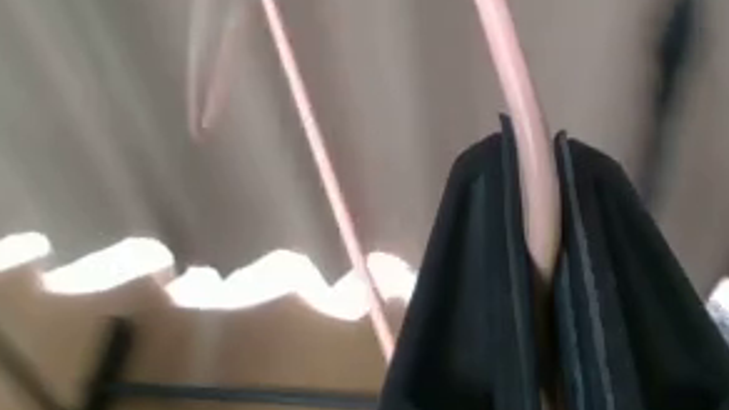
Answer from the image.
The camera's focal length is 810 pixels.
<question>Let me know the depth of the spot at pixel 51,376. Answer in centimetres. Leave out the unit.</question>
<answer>127.0</answer>
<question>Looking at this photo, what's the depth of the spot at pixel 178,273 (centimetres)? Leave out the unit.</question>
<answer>133.6</answer>
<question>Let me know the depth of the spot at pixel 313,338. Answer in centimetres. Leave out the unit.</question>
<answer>123.9</answer>
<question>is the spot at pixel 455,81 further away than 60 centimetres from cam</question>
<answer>Yes</answer>
